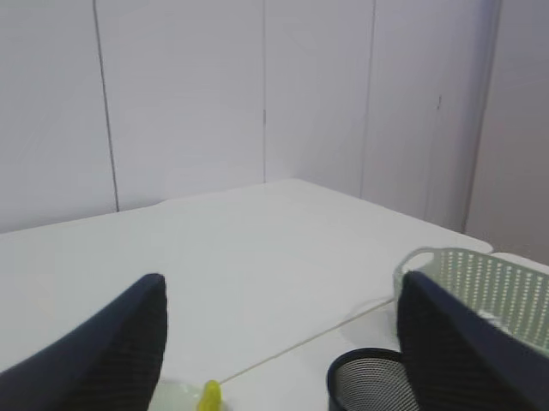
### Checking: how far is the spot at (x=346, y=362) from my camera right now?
0.321 m

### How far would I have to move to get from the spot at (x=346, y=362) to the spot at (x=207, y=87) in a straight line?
0.792 m

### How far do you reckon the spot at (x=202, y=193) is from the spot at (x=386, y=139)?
0.723 m

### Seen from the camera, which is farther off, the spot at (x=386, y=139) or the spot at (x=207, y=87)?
The spot at (x=386, y=139)

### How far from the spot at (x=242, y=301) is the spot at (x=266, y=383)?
0.156 m

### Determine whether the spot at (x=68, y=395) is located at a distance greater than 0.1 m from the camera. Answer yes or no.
No

